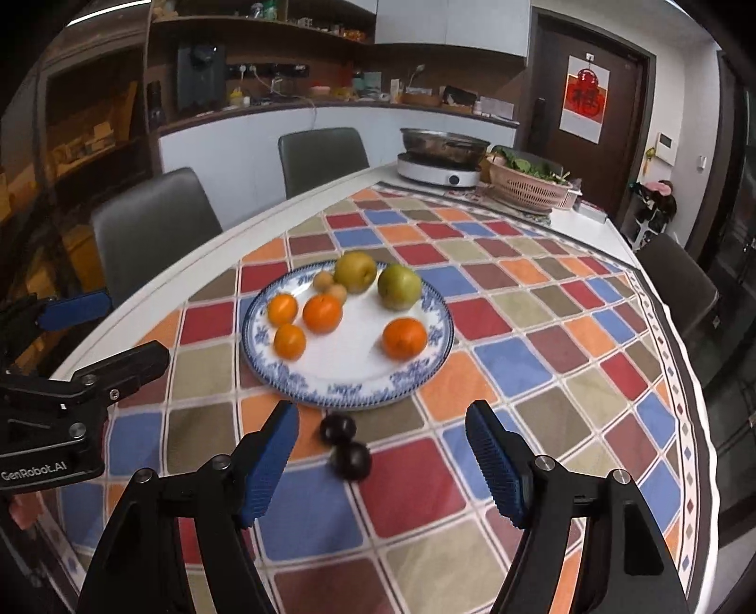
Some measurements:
Which is the narrower of the two in the real world, the steel pot at pixel (426, 146) or the large green fruit at pixel (400, 286)? -> The large green fruit
From where the camera sits, is the large green fruit at pixel (400, 286) farther or closer than the steel pot at pixel (426, 146)? -> Closer
Is the large orange at pixel (321, 314) over 0.05 m wide? -> No
quick depth q: does the steel pot at pixel (426, 146) need to go farther from the cam or closer to the cam to get to the large orange at pixel (321, 314)? -> Closer
To reach the blue-and-white plate at pixel (342, 370), which is stationary, would the steel pot at pixel (426, 146) move closer to the camera or farther from the camera? -> Closer
